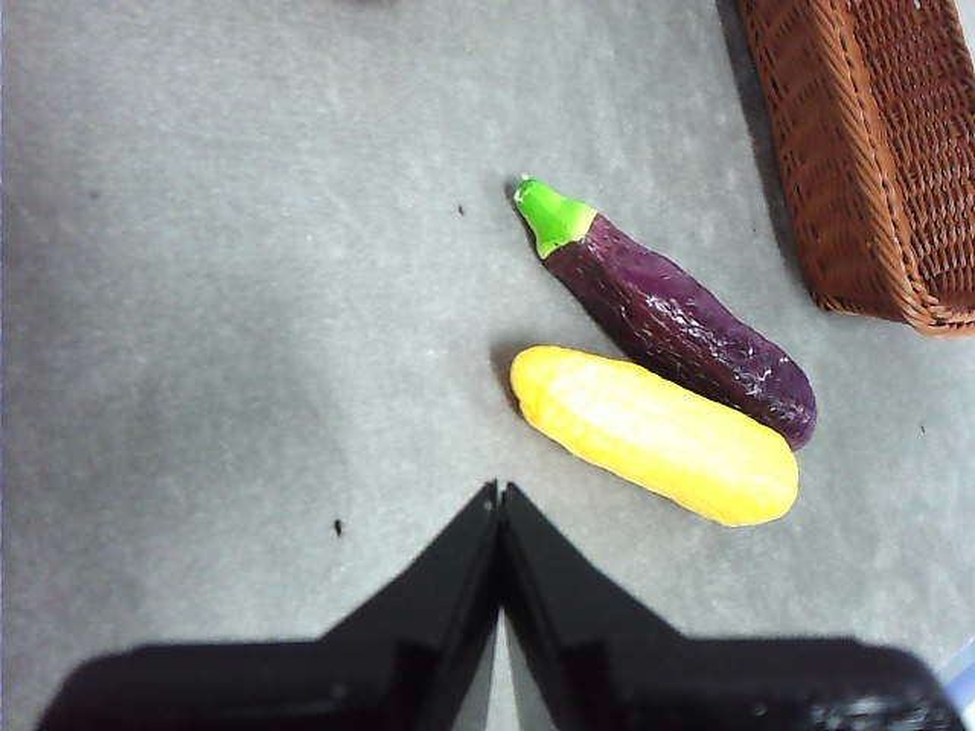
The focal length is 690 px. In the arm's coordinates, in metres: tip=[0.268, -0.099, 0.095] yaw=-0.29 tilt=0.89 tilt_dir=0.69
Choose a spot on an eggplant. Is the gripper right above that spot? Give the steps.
Eggplant: at (664, 320)
Going straight down, the gripper lands at: (333, 543)
Error right in the image ~ 0.116 m
Error up in the image ~ 0.087 m
Image right, in the arm's axes = (cos(yaw), sin(yaw)) = (cos(-0.29), sin(-0.29)) = (0.958, -0.286)
Image up, in the arm's axes = (-sin(yaw), cos(yaw)) = (0.286, 0.958)
Move = error right * image right + error up * image up = 0.116 * (0.958, -0.286) + 0.087 * (0.286, 0.958) = (0.136, 0.050) m
Target = tip + move = (0.268, -0.099) + (0.136, 0.050) = (0.404, -0.049) m
Length of the move = sqrt(0.136**2 + 0.050**2) = 0.145 m
Lined up (within 0.02 m)? 0.145 >= 0.02, so no
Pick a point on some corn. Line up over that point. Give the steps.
Corn: at (631, 422)
Going straight down, the gripper lands at: (333, 543)
Error right in the image ~ 0.092 m
Error up in the image ~ 0.042 m
Image right, in the arm's axes = (cos(yaw), sin(yaw)) = (cos(-0.29), sin(-0.29)) = (0.958, -0.286)
Image up, in the arm's axes = (-sin(yaw), cos(yaw)) = (0.286, 0.958)
Move = error right * image right + error up * image up = 0.092 * (0.958, -0.286) + 0.042 * (0.286, 0.958) = (0.100, 0.014) m
Target = tip + move = (0.268, -0.099) + (0.100, 0.014) = (0.368, -0.085) m
Length of the move = sqrt(0.100**2 + 0.014**2) = 0.101 m
Lined up to begin with (within 0.02 m)? 0.101 >= 0.02, so no
